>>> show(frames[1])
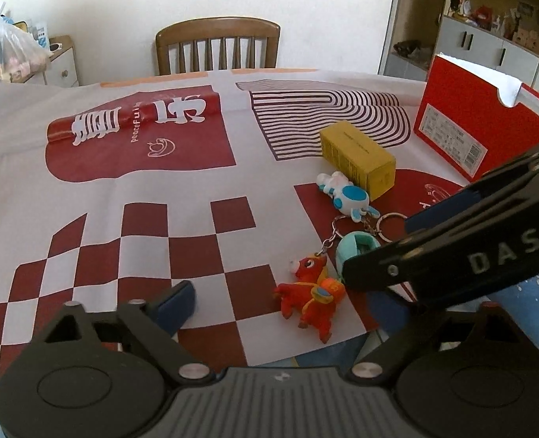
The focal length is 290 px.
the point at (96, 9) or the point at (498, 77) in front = The point at (498, 77)
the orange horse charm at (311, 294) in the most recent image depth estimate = 154 millimeters
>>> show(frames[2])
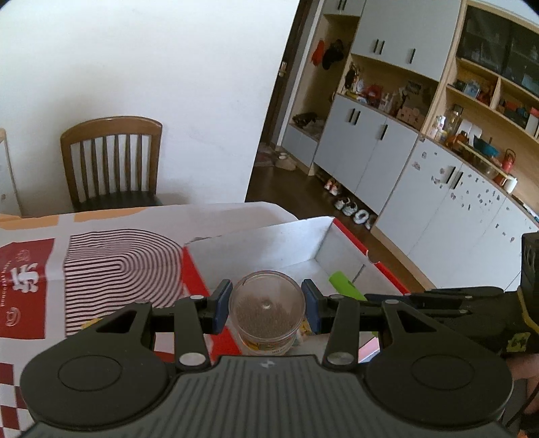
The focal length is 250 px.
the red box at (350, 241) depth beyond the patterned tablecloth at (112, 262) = 71 millimeters
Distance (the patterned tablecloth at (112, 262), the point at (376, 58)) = 2378 millimeters
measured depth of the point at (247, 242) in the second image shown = 372 millimeters
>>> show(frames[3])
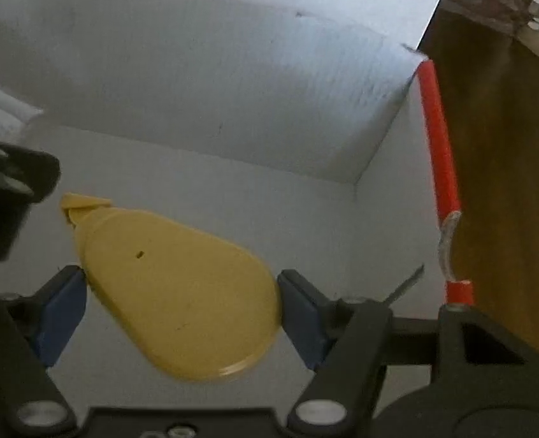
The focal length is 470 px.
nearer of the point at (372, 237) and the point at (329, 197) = The point at (372, 237)
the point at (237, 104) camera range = 258 millimeters
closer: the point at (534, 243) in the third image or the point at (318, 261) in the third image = The point at (318, 261) in the third image
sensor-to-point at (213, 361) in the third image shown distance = 121 millimeters
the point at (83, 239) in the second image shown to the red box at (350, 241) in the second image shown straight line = 494 millimeters
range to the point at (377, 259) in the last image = 237 millimeters
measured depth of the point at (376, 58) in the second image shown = 1722 millimeters
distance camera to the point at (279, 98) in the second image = 2824 millimeters
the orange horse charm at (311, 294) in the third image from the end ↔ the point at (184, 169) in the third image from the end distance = 154 millimeters
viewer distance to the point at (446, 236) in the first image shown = 81 millimeters
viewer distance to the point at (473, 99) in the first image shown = 235 millimeters
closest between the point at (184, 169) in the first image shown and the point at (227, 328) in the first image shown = The point at (227, 328) in the first image shown
